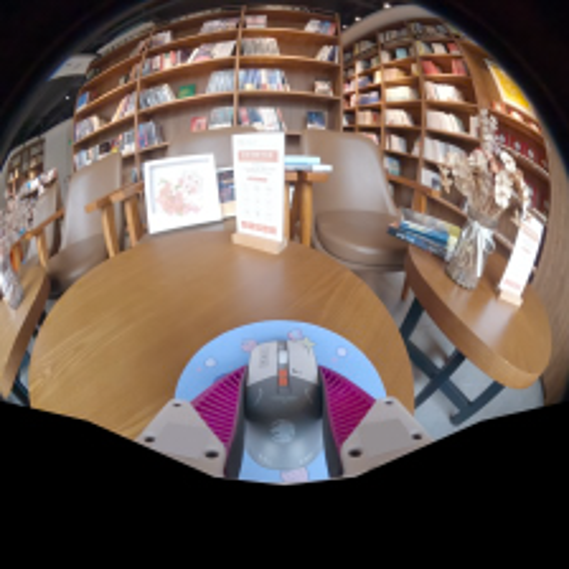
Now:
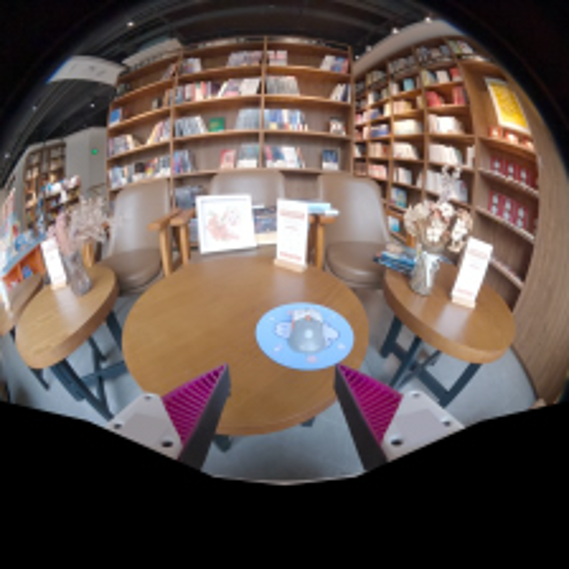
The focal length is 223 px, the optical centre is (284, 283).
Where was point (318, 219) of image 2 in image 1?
[304, 177]
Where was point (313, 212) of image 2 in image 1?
[296, 167]
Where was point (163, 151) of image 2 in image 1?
[128, 126]
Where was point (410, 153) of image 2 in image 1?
[404, 120]
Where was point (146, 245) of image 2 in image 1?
[97, 231]
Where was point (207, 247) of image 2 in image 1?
[157, 225]
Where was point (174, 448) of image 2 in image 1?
on the gripper
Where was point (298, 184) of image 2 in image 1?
hidden
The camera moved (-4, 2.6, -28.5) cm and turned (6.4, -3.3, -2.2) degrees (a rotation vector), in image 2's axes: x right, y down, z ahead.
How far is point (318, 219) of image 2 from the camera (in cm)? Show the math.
Same point in image 1: (304, 177)
Lens distortion: too large to triangulate
Depth by eye ≈ 95.3 cm
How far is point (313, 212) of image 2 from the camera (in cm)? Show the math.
Same point in image 1: (296, 167)
Lens distortion: too large to triangulate
Depth by eye ≈ 98.7 cm
